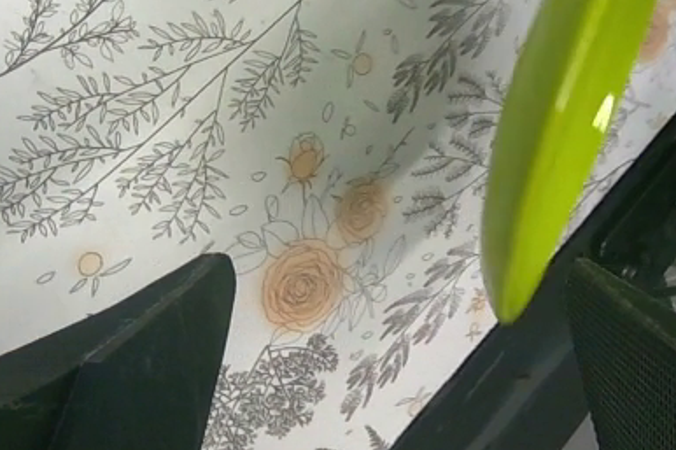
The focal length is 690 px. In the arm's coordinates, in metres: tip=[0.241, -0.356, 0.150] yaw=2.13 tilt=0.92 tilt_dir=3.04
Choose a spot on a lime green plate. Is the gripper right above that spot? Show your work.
Lime green plate: pixel (577, 63)
Spot straight below the gripper: (169, 179)
Offset right in the picture ≈ 0.030 m
Offset up in the picture ≈ 0.045 m
Picture right, in the arm's axes = (cos(yaw), sin(yaw)) = (cos(2.13), sin(2.13)) = (-0.531, 0.848)
Picture up, in the arm's axes = (-sin(yaw), cos(yaw)) = (-0.848, -0.531)
Move = offset right * picture right + offset up * picture up = 0.030 * (-0.531, 0.848) + 0.045 * (-0.848, -0.531) = (-0.054, 0.002) m
New position = tip + move = (0.241, -0.356) + (-0.054, 0.002) = (0.187, -0.354) m
Distance to move = sqrt((-0.054)^2 + 0.002^2) = 0.054 m
Lined up (within 0.02 m)? 0.054 >= 0.02, so no
